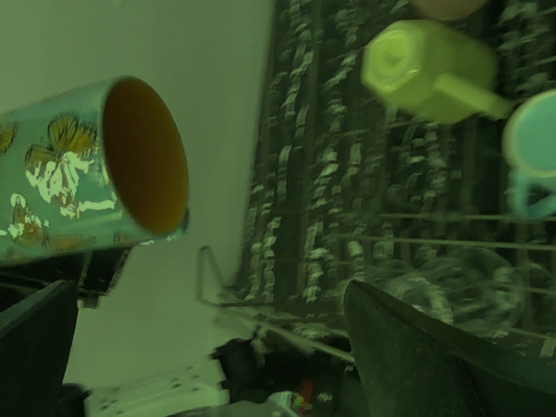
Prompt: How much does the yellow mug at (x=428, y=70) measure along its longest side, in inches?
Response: ~5 inches

